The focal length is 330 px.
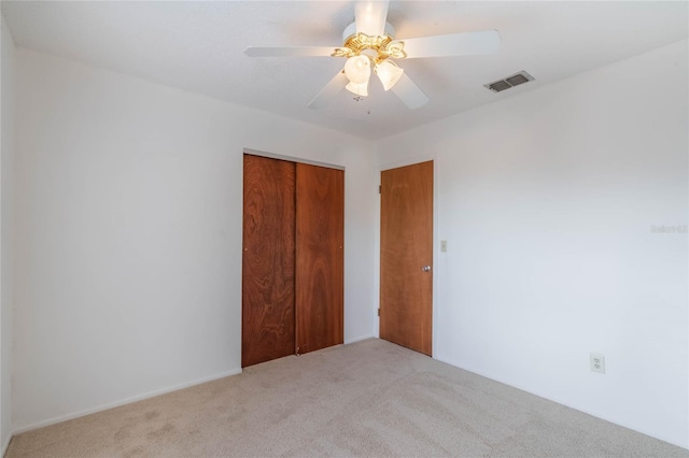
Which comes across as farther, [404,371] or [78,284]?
[404,371]

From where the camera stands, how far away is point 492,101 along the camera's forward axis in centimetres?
277

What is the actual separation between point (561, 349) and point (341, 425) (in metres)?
1.66

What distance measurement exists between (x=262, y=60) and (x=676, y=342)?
121 inches

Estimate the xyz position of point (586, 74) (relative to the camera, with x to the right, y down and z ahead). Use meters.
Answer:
(1.68, -1.07, 2.26)

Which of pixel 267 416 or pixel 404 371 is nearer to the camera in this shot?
pixel 267 416

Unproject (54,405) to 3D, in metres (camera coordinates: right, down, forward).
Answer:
(-1.86, 1.14, 2.09)

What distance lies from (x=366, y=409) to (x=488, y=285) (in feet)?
4.75

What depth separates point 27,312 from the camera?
203 centimetres

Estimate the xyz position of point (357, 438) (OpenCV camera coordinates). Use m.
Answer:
(0.08, 1.25, 1.94)

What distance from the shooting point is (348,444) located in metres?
1.88

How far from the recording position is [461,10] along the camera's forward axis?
1628mm

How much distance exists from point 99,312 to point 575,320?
3334 mm

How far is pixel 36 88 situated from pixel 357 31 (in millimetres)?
2085

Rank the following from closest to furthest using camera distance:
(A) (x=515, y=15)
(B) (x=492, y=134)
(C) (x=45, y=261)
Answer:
(A) (x=515, y=15)
(C) (x=45, y=261)
(B) (x=492, y=134)

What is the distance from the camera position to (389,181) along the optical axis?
3.76 m

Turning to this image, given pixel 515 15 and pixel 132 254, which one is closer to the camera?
pixel 515 15

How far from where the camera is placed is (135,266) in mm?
2379

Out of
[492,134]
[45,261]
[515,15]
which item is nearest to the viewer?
[515,15]

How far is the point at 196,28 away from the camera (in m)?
1.79

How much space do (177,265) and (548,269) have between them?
286 centimetres

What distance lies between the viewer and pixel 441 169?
321 centimetres

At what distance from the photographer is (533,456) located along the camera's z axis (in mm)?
1794
